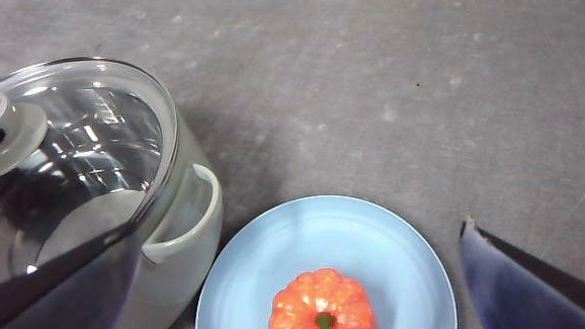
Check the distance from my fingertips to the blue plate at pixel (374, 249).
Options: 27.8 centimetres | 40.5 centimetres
27.8 centimetres
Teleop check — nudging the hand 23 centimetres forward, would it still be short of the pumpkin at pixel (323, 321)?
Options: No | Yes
No
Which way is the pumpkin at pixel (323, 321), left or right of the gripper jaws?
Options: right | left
right
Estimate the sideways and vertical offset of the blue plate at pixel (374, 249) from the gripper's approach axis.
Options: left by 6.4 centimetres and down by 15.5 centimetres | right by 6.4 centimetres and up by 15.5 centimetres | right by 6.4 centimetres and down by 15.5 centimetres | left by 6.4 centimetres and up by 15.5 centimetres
right by 6.4 centimetres and down by 15.5 centimetres
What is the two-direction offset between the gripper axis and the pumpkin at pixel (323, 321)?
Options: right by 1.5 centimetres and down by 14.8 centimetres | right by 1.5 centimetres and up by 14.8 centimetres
right by 1.5 centimetres and down by 14.8 centimetres
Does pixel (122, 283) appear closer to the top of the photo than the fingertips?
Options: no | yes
no
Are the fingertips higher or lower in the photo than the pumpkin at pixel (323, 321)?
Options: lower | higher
higher
